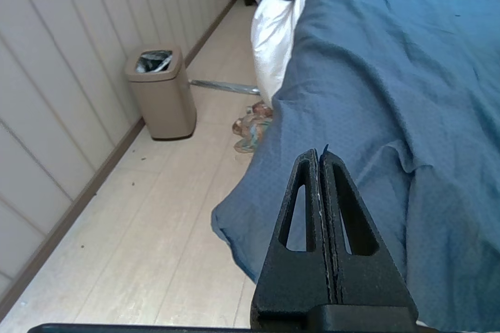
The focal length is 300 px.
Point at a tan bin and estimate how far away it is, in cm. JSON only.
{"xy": [162, 87], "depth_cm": 99.3}
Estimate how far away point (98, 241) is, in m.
0.890
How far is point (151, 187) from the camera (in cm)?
100.9
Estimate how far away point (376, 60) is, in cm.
46.8
